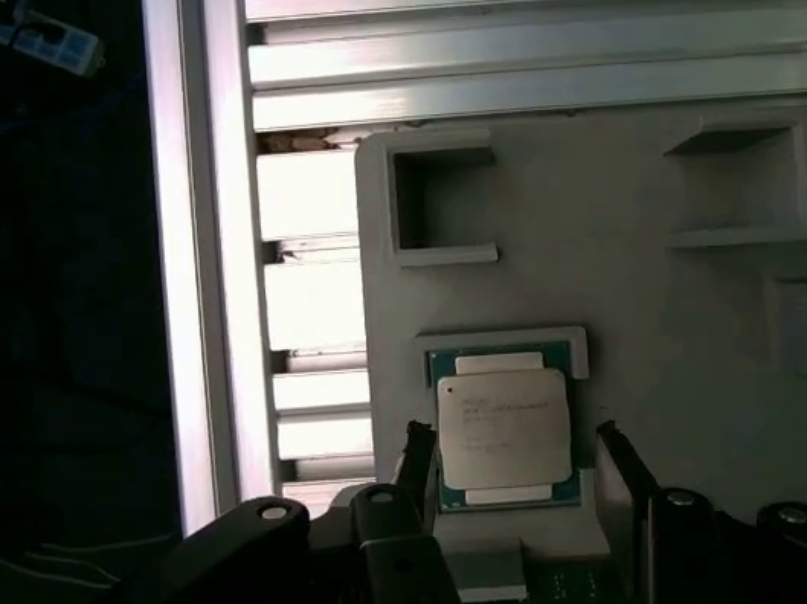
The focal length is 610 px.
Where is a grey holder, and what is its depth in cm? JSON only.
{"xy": [748, 177], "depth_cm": 20.5}
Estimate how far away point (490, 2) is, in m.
0.217
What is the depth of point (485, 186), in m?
0.213
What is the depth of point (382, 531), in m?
0.097
